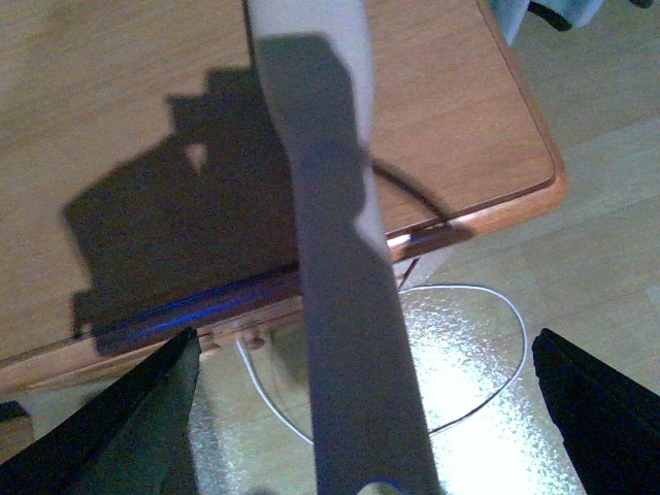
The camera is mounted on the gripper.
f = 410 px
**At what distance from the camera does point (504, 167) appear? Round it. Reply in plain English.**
Looks like 6 inches.

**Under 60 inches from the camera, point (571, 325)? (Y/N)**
Y

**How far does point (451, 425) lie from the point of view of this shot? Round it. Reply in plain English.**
Looks like 25 inches.

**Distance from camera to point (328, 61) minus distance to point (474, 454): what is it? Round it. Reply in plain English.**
Close to -19 inches.

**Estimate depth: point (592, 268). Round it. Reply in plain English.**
About 26 inches from the camera.

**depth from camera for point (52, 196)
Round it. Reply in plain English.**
It's roughly 7 inches from the lens.

